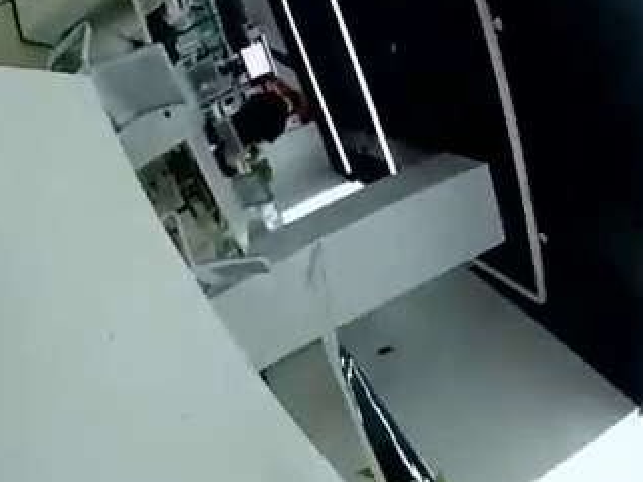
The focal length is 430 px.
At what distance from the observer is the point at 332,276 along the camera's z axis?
3484 mm

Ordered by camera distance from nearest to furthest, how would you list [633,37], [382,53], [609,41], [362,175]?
[633,37]
[609,41]
[382,53]
[362,175]

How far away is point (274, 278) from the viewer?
134.20 inches

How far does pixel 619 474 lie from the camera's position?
1.867m

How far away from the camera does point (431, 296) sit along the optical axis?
4.436m

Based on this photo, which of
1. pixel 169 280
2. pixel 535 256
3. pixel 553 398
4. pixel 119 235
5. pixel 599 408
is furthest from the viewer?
pixel 535 256

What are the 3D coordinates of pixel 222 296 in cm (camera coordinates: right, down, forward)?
(-81.0, 40.7, 335.4)

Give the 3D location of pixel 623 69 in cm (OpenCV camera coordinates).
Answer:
(153.1, -105.9, 178.0)

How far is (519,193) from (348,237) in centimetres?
144.6

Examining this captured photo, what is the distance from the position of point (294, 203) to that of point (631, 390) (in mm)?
4998

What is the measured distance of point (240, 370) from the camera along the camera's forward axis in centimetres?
116.1

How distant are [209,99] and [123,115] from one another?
2.256 m

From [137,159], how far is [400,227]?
2131 millimetres

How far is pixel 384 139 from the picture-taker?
532.2 centimetres

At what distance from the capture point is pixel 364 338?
4.255 meters

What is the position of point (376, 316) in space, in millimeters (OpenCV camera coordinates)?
(592, 810, 4507)

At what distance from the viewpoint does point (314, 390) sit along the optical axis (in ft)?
12.698

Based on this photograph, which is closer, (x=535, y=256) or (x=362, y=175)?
(x=535, y=256)

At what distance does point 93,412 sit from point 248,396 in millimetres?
691

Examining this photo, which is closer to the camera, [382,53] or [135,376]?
[135,376]

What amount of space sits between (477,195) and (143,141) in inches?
105.29

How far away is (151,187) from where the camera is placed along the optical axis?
381.4cm

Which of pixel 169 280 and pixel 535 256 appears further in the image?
pixel 535 256
